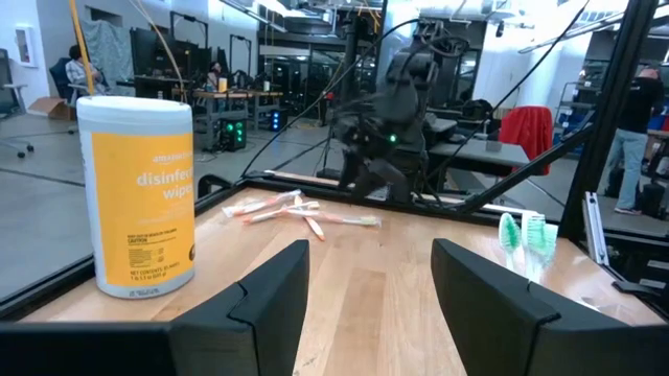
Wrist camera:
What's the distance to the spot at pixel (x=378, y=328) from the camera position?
37.8cm
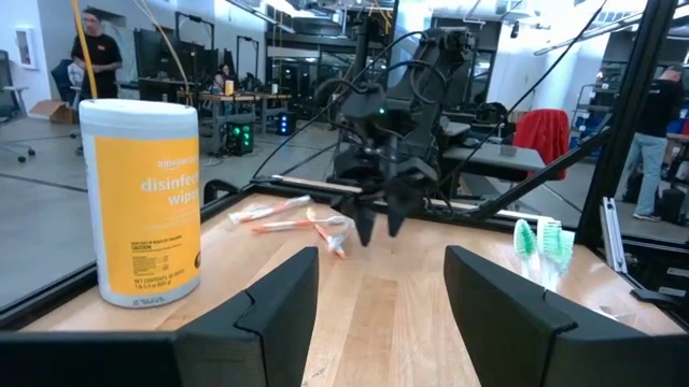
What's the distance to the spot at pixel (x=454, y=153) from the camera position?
132.9cm
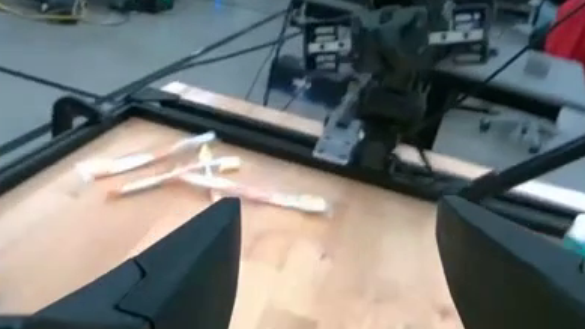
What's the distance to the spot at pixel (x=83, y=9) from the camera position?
428.5cm
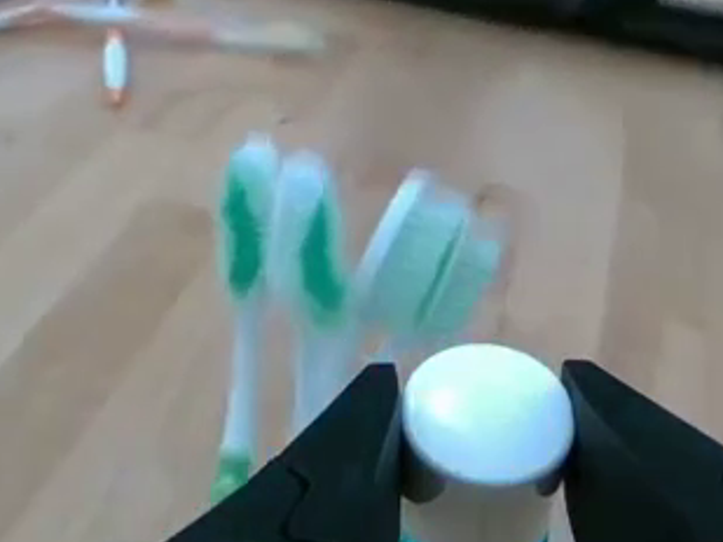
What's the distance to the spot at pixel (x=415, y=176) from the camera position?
42.3cm
